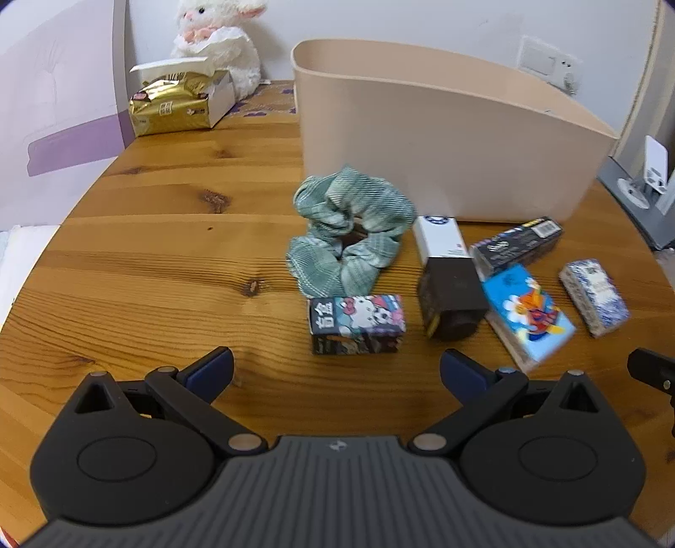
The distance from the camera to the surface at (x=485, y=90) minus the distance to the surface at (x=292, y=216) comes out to 7 centimetres.
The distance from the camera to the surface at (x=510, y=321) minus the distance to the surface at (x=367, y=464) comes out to 12 centimetres.
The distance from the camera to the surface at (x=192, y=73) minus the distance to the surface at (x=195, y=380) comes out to 23 centimetres.
